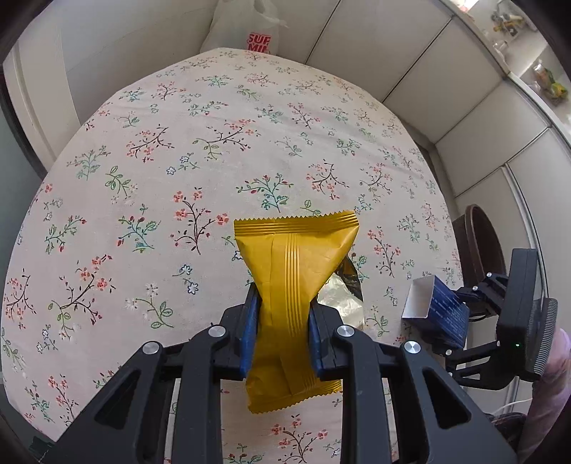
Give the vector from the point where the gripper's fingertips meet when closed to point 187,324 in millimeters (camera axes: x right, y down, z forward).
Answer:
(-69, 30, 11)

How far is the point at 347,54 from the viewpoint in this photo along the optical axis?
0.652 m

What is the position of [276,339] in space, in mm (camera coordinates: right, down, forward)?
(-2, 49, 97)

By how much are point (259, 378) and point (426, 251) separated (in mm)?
277

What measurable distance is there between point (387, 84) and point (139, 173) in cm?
103.8

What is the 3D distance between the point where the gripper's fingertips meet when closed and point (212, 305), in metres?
0.060

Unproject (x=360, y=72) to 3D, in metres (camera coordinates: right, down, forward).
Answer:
(0.346, -0.718, 0.715)

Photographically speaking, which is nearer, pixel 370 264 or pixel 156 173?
pixel 156 173

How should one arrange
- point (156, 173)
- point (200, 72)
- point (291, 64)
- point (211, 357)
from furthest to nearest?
point (291, 64) > point (200, 72) > point (156, 173) > point (211, 357)

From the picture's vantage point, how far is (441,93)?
2.138 ft

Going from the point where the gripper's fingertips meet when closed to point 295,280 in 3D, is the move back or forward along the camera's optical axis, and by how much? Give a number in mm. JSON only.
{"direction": "back", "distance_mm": 25}

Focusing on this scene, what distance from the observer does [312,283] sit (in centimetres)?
10.5

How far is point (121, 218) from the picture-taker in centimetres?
15.1

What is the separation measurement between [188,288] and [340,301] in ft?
0.359

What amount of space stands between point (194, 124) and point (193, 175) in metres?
0.076

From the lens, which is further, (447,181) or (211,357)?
(447,181)

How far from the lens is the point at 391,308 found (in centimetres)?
20.6

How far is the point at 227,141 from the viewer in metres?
0.218

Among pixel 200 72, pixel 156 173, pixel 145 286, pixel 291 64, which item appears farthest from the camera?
pixel 291 64

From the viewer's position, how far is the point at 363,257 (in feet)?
0.714

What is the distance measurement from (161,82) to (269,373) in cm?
36.9

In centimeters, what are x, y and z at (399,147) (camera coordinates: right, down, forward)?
(22.6, -17.0, 35.1)

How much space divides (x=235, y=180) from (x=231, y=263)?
0.081m

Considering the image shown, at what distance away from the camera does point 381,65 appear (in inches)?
25.65

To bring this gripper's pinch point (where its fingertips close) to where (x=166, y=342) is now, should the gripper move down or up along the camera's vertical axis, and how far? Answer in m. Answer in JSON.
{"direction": "down", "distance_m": 0.043}

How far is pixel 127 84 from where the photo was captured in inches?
12.54

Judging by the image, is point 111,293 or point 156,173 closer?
point 111,293
